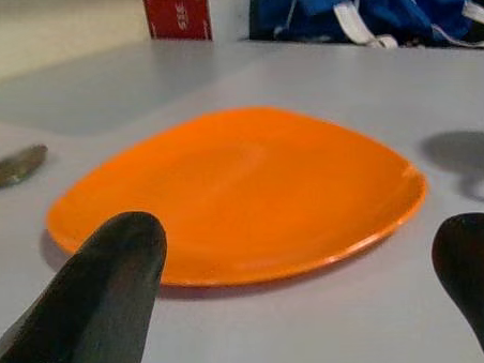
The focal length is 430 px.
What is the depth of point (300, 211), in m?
0.258
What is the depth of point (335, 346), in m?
0.175
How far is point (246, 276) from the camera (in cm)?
19.7
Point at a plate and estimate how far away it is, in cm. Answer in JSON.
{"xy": [240, 191], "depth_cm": 28.6}
